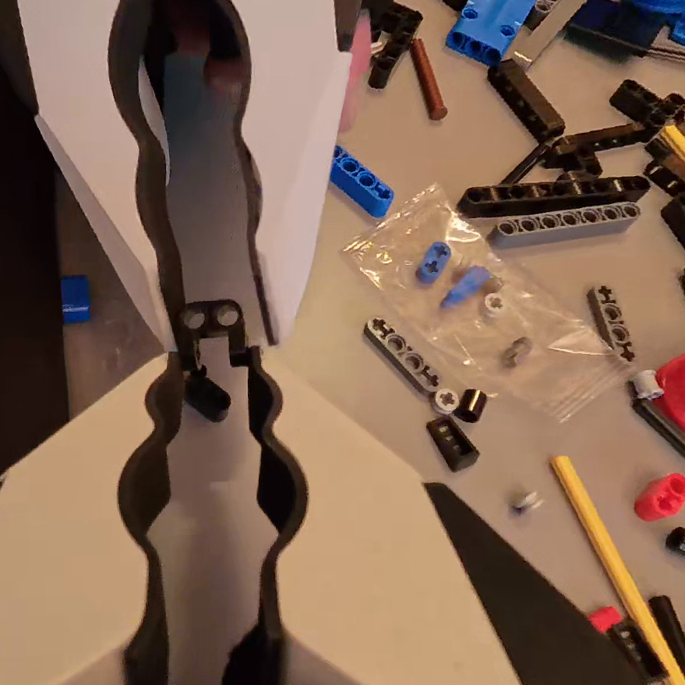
Find the real distance, not the image one, between the point at (473, 524) and the short black pin seen at (208, 396).
Options: 104 mm | 55 mm
104 mm
I want to know how far the short black pin seen at (208, 396) is from the camera.
Options: 60 mm | 103 mm | 303 mm | 177 mm
177 mm
Distance of the point at (414, 633) from the lens?
Options: 71 mm | 126 mm
71 mm
Which lies at the greater depth: the point at (614, 579) or the point at (509, 668)?
Options: the point at (614, 579) | the point at (509, 668)
the point at (614, 579)
closer one? the point at (174, 254) / the point at (245, 486)
Options: the point at (245, 486) | the point at (174, 254)
the point at (174, 254)
Check whether the distance from the camera to the point at (473, 524) is below 160 mm.
Options: No | Yes
Yes
Work out how far the point at (73, 673) is from the camera's viewpoint.
Options: 38 mm | 58 mm
58 mm
How far does the point at (73, 673) sit from the point at (245, 486)?
Options: 285 mm | 182 mm | 116 mm
116 mm
